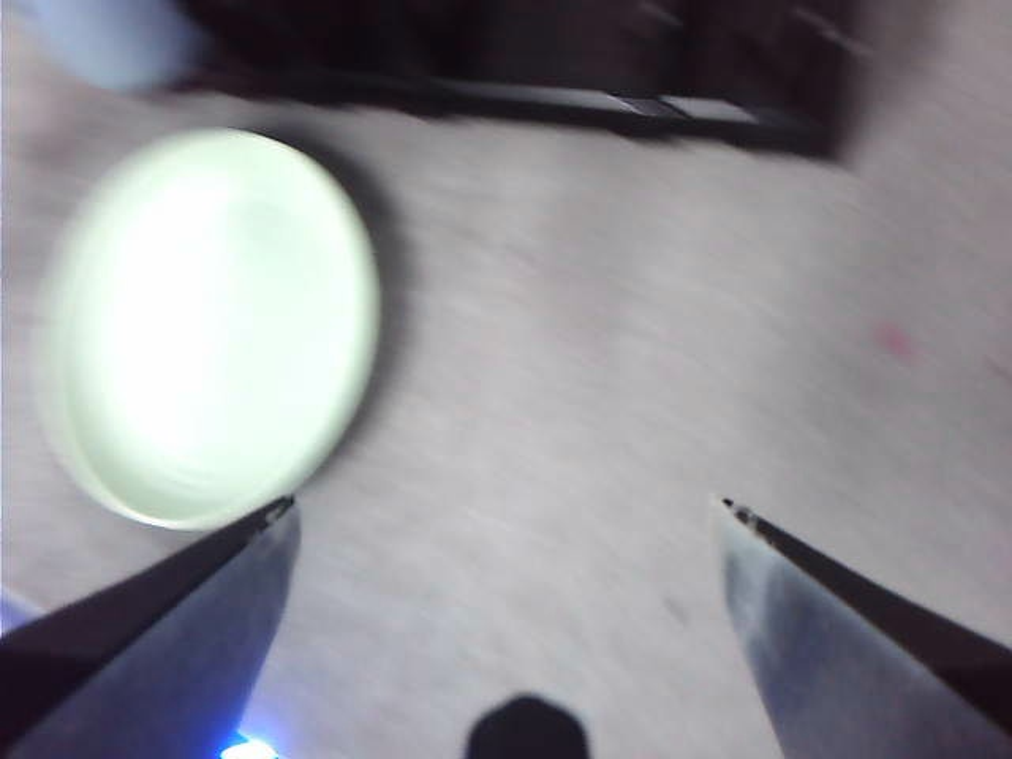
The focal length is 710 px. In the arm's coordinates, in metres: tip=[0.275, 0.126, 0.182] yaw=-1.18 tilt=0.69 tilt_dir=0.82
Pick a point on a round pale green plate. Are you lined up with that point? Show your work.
Round pale green plate: pixel (209, 339)
Going straight down, the gripper lands at: (651, 537)
Offset right in the picture ≈ -0.233 m
Offset up in the picture ≈ 0.105 m
Picture right, in the arm's axes = (cos(yaw), sin(yaw)) = (cos(-1.18), sin(-1.18)) = (0.381, -0.925)
Picture up, in the arm's axes = (-sin(yaw), cos(yaw)) = (0.925, 0.381)
Move = offset right * picture right + offset up * picture up = -0.233 * (0.381, -0.925) + 0.105 * (0.925, 0.381) = (0.008, 0.256) m
Target = tip + move = (0.275, 0.126) + (0.008, 0.256) = (0.283, 0.382) m
Distance to move = sqrt(0.008^2 + 0.256^2) = 0.256 m
Lined up (within 0.02 m)? 0.256 >= 0.02, so no
